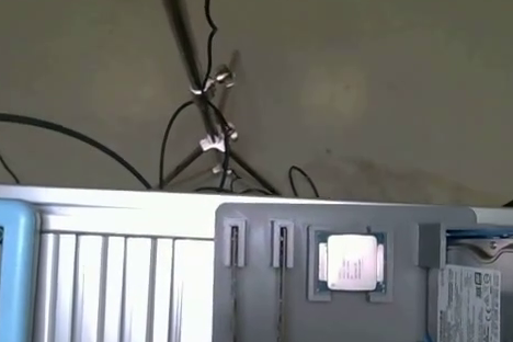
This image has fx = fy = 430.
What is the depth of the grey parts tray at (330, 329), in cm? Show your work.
Actual span ~ 16.5 cm
Edge pixels: (214, 327), (424, 331)
Apparent span = sqrt((424 - 214)**2 + (331 - 327)**2) = 210 px
Depth = focal length * actual span / apparent span = 430 * 16.5 / 210 = 33.8 cm
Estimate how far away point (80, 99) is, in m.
1.202
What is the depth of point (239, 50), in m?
1.206
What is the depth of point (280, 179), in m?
1.190
